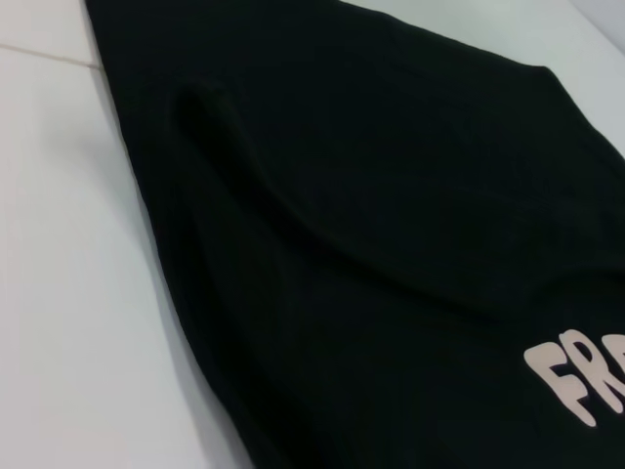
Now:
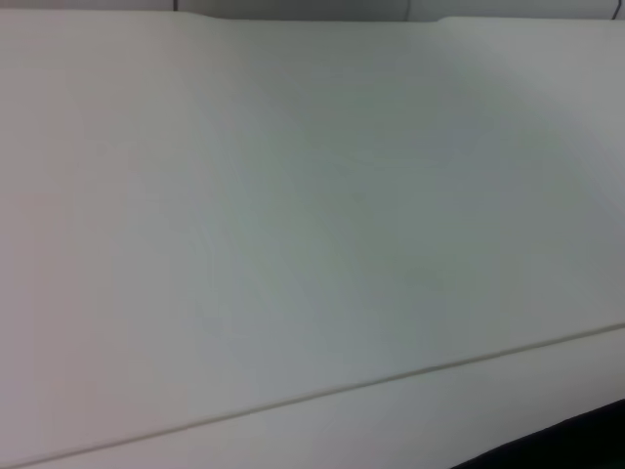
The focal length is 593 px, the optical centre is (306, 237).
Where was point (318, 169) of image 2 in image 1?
out of view
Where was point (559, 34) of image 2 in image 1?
out of view
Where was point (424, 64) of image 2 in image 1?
out of view
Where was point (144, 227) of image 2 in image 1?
out of view
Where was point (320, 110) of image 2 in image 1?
out of view
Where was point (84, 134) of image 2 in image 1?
out of view
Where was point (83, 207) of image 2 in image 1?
out of view
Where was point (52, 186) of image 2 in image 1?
out of view
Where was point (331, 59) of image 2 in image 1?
out of view
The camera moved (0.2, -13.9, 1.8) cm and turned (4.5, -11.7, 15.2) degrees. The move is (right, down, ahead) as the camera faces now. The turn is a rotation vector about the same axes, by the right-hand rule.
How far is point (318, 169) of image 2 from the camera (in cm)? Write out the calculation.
Match in image 1: out of view, so can't triangulate
Estimated depth ≈ 51.9 cm
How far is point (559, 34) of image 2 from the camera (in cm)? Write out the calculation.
Match in image 1: out of view, so can't triangulate
Estimated depth ≈ 90.8 cm
